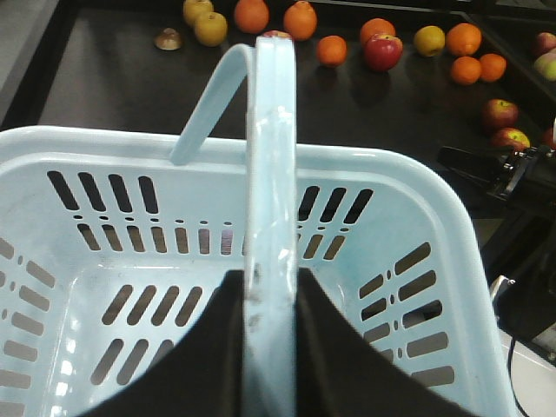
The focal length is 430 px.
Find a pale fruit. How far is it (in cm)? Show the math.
Position in the image: (211, 25)
Opposite edges: (194, 29), (227, 29)
Span in the image = 227 - 194 = 33 px
Real span ≈ 8.0 cm
Distance = focal length × real span / span in the image = 430 × 8.0 / 33 = 104.2 cm
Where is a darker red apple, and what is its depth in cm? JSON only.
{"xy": [500, 113], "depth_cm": 91.1}
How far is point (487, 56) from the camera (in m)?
1.119
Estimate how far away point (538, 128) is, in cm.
102.1
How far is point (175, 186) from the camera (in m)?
0.258
